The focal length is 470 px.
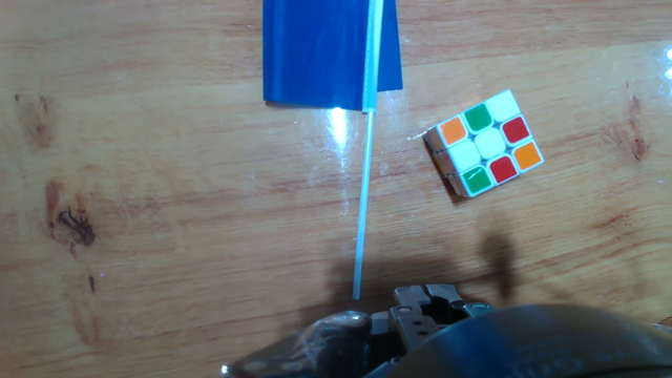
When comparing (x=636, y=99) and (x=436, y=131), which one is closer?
(x=436, y=131)

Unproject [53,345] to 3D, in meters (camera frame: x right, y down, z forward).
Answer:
(-0.233, 0.124, 0.384)

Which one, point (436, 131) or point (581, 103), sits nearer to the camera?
point (436, 131)

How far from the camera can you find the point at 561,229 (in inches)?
14.86

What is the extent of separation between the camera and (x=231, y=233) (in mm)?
379

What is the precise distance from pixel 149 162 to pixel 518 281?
1.008 ft

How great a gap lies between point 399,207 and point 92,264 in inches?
9.79

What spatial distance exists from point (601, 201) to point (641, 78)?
0.10m

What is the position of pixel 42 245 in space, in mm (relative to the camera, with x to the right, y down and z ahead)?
(-240, 42, 381)

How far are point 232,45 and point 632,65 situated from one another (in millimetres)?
314

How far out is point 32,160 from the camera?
0.38 meters

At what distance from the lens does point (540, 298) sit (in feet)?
1.24

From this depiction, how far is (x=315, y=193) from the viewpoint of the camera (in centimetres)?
37.7

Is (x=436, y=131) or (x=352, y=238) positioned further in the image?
(x=352, y=238)

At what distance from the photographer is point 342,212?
0.38 meters

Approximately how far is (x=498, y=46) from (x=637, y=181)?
153mm

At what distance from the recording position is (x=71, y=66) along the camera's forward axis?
1.229 feet

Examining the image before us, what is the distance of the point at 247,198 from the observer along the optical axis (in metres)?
0.38

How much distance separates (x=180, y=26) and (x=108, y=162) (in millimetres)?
121

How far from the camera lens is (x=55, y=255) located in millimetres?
381

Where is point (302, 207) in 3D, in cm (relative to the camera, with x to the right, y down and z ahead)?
(-3.2, 1.2, 37.8)
